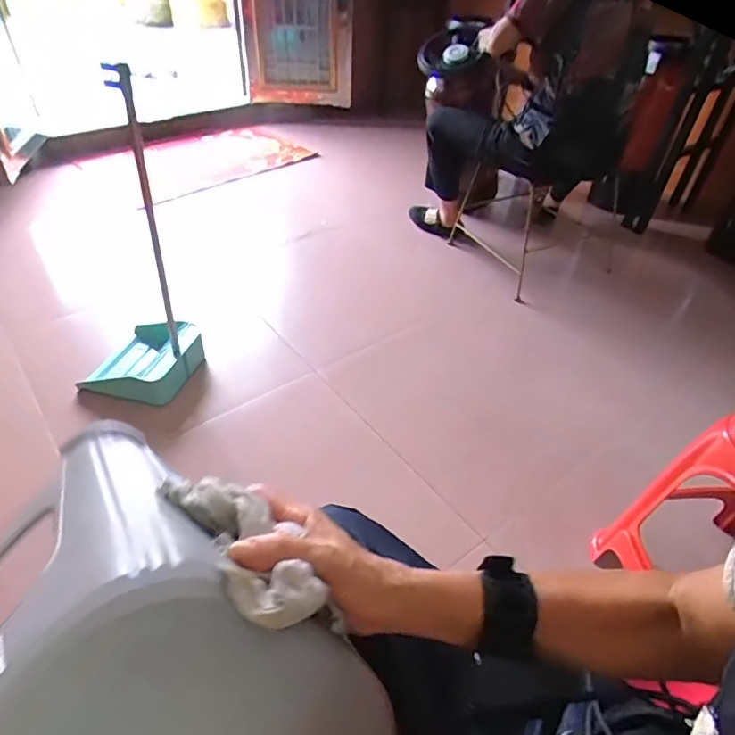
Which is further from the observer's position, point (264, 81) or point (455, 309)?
point (264, 81)

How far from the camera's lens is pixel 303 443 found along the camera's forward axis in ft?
3.74

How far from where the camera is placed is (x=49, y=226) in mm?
1702

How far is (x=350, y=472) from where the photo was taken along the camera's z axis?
111.1cm

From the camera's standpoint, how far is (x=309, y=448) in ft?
3.74

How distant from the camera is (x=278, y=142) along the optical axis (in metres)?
2.03

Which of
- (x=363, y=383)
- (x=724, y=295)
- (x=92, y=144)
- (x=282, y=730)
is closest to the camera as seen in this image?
(x=282, y=730)

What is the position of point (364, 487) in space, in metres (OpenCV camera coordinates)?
(-0.007, 0.251, 1.102)

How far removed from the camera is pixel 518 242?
1.45 metres

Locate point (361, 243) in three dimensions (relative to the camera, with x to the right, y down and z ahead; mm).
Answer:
(-19, -413, 1758)

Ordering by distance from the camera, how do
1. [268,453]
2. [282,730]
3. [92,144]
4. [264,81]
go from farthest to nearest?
[264,81] → [92,144] → [268,453] → [282,730]

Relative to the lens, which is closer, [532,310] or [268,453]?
[268,453]

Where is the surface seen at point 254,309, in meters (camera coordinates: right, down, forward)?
(-0.435, -0.225, 2.027)

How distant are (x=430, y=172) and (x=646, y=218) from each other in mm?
660

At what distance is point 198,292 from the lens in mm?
2022

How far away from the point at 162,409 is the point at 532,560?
83.8cm

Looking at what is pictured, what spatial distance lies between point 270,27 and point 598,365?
175.3cm

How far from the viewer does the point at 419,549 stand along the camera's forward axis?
3.471 ft

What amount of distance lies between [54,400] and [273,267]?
95.5 cm

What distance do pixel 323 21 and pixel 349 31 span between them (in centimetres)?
11.4

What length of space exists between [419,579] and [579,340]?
1.19 metres

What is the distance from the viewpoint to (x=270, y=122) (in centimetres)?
202.0
